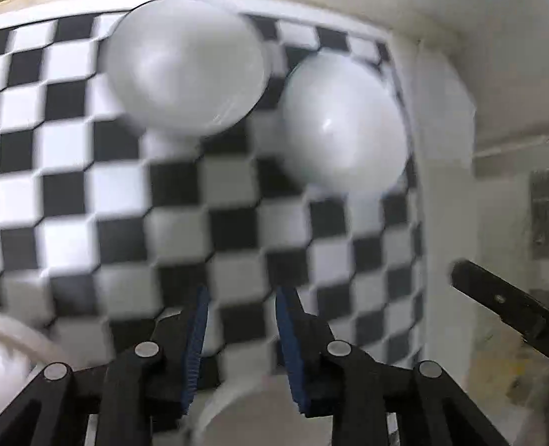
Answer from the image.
[request] Could you estimate how far the checkered cloth seen at <36, 170> is from the camera? Reply in plain English.
[reply] Approximately 17.7 cm.
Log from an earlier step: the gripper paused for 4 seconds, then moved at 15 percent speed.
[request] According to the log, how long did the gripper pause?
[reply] The gripper paused for 4 seconds.
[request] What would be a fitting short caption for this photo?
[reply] Gripper above white dishes on a checkered surface
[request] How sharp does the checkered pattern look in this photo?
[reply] Blurry and out of focus
[request] Which is farther away in this picture, the point at <78, 276> or the point at <289, 53>? Reply in plain English.
[reply] The point at <289, 53> is further away.
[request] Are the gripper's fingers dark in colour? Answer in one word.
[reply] Yes
